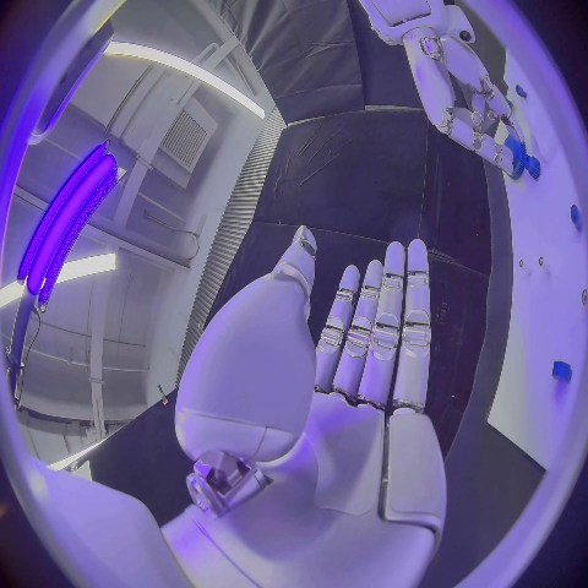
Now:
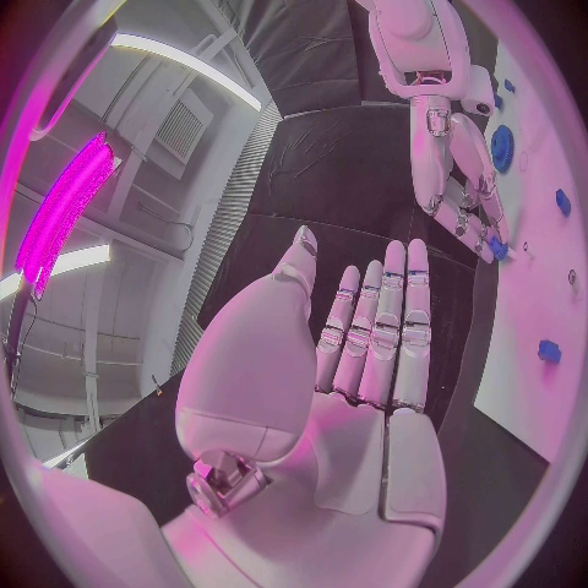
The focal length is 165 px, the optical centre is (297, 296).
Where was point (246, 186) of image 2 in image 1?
[252, 194]
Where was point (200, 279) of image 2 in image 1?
[206, 288]
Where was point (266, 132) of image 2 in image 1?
[271, 140]
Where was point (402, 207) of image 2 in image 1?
[409, 212]
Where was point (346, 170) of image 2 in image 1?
[351, 176]
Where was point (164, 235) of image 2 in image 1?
[170, 244]
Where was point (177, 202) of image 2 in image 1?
[182, 211]
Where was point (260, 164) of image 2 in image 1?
[265, 172]
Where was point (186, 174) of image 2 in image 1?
[192, 183]
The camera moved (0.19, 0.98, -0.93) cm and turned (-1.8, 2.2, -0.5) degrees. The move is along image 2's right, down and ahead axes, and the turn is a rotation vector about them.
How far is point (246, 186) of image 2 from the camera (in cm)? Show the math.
In image 1: (252, 194)
Lens distortion: too large to triangulate
Depth: about 115.9 cm
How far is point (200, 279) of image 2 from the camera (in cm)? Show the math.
In image 1: (206, 288)
Lens distortion: too large to triangulate
Depth: about 123.3 cm
